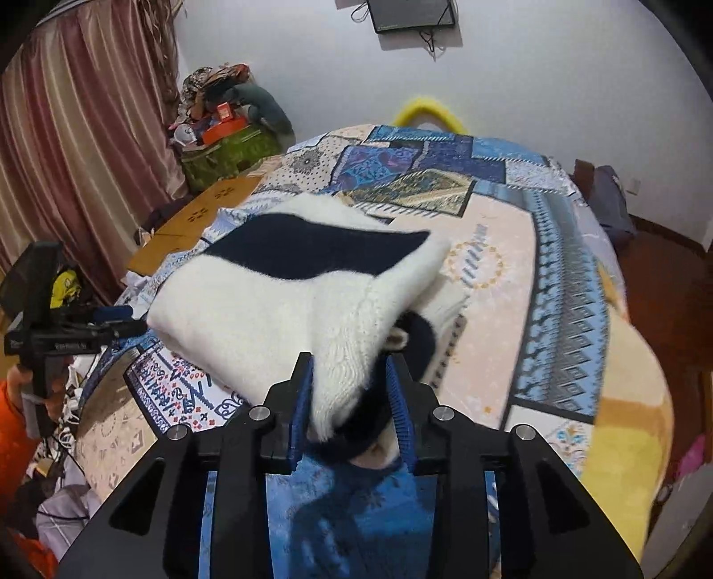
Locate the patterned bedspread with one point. (512, 267)
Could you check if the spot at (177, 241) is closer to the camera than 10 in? no
